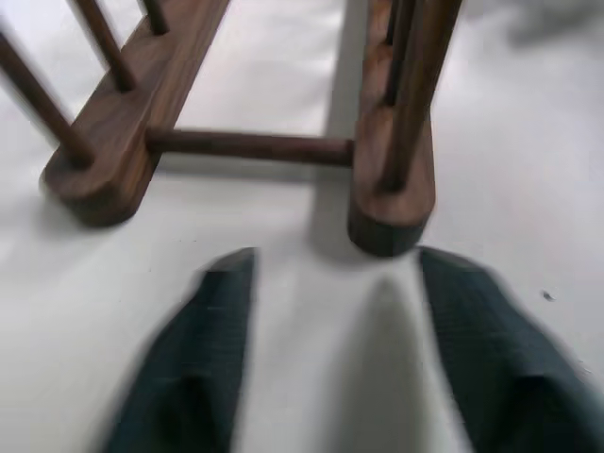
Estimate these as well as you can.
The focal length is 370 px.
Judging by eye, the surface at (363, 401) is 0.091 m from the camera.
Judging by eye, the surface at (55, 184) is 0.110 m from the camera.
The Euclidean distance from the surface at (363, 401) to the surface at (73, 135) measures 0.107 m.
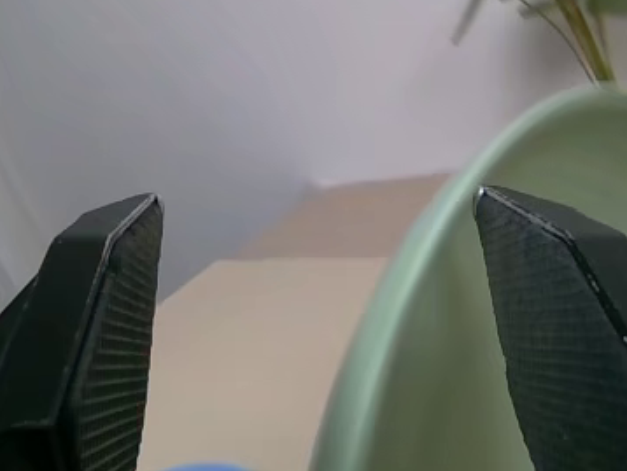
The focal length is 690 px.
Judging by eye, the surface at (617, 307) is 0.071 m from the camera.
Judging by eye, the surface at (573, 239) is 0.078 m from the camera.
The Euclidean distance from the surface at (557, 13) to the surface at (498, 160) measures 0.588 m.
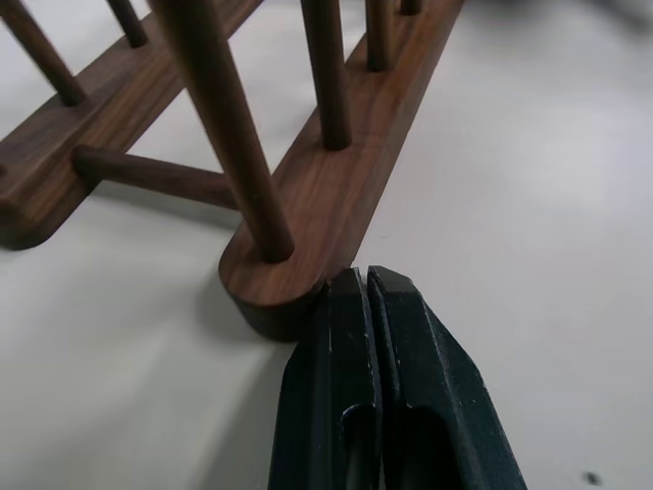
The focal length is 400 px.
Judging by eye, the surface at (177, 262) is 0.111 m from the camera.
Judging by eye, the surface at (177, 191) is 0.114 m from the camera.
The Euclidean distance from the surface at (144, 360) to the surface at (580, 271) measures 0.108 m.
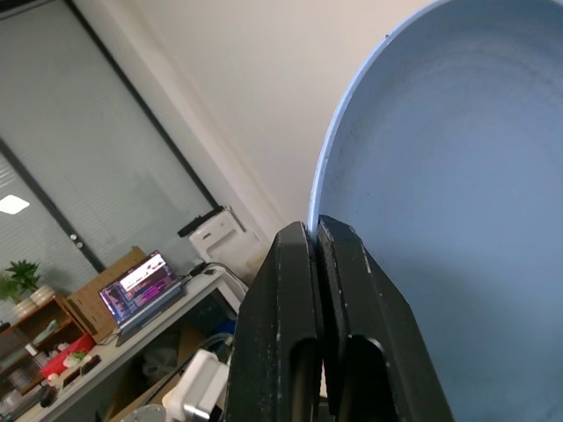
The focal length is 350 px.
Judging by eye, the surface at (344, 345) is 0.062 m from the camera.
Judging by eye, the surface at (516, 362) is 0.130 m from the camera.
The Euclidean distance from the surface at (344, 345) to the surface at (547, 397) measures 0.120 m.
